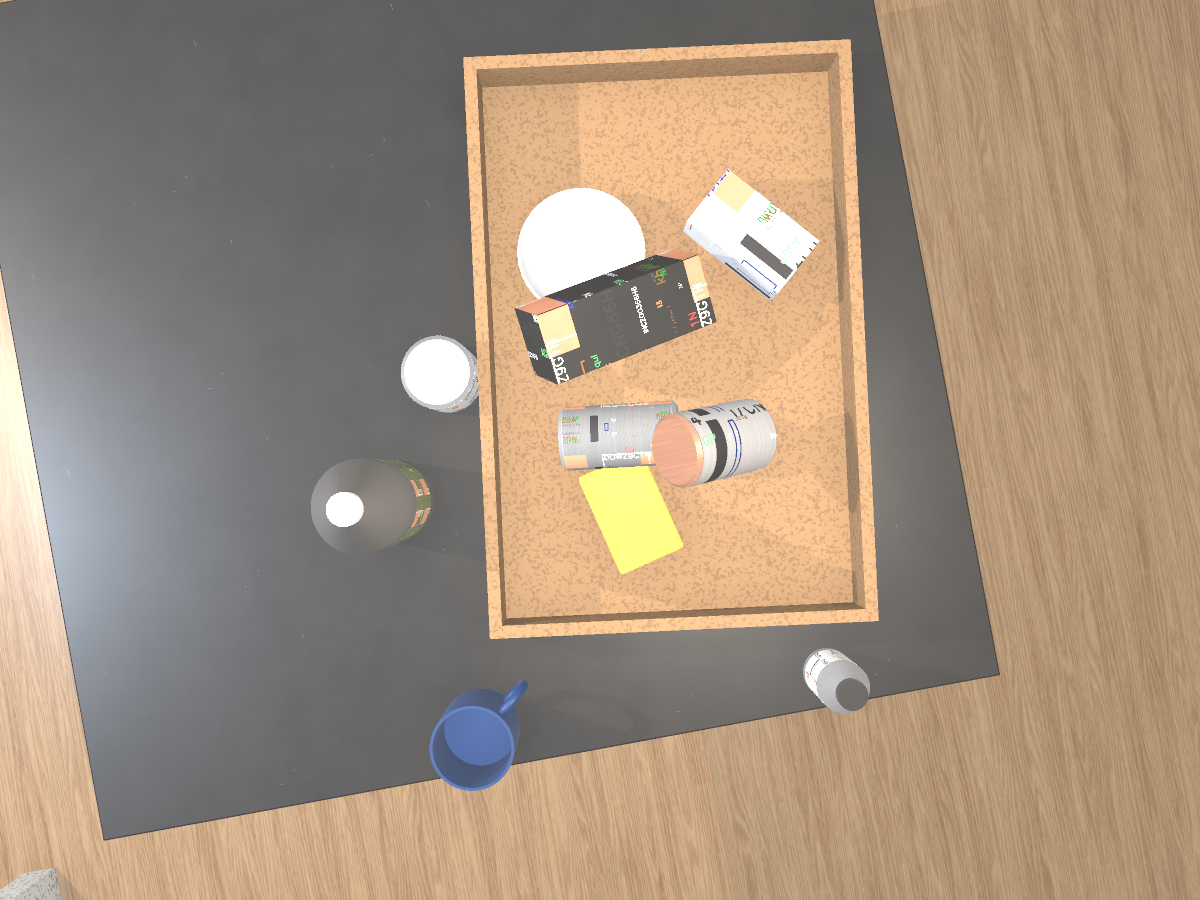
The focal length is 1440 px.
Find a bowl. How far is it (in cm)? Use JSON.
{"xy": [576, 240], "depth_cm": 154.9}
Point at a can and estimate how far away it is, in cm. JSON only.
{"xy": [440, 374], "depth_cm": 144.5}
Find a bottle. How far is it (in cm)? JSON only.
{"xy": [371, 504], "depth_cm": 127.5}
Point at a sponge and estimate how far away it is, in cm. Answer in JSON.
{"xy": [631, 515], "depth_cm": 151.8}
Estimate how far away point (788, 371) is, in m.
1.552
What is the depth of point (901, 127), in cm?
239.8
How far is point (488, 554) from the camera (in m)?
1.478
